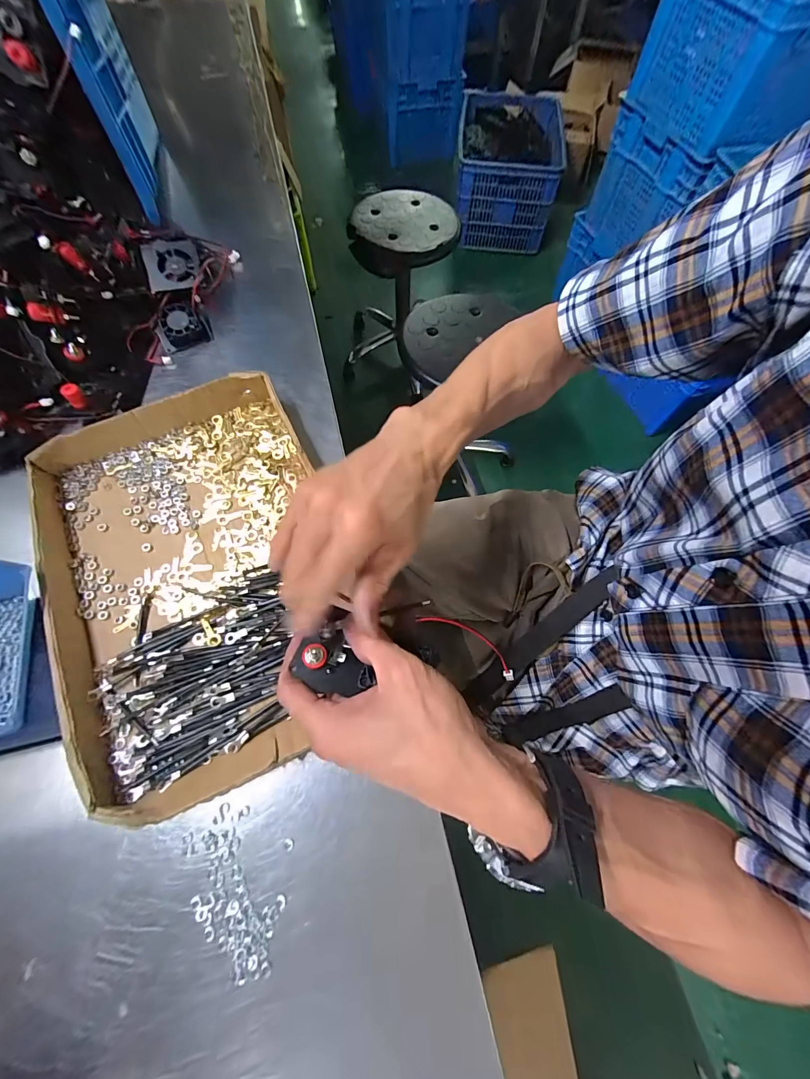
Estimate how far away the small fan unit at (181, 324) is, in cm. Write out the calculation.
Opposite edges: (158, 335), (208, 317)
Actual size ≈ 6.0 cm
Size in the image = √((208 - 158)² + (335 - 317)²) = 53 px
Focal length ≈ 380 px
Distance from the camera = focal length · actual size / size in the image = 380 · 6.0 / 53 = 43.0 cm
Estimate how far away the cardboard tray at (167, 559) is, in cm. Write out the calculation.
Opposite edges: (156, 403), (213, 798)
Actual size ≈ 33.3 cm
Size in the image = √((213 - 156)² + (798 - 403)²) = 399 px
Distance from the camera = focal length · actual size / size in the image = 380 · 33.3 / 399 = 31.7 cm
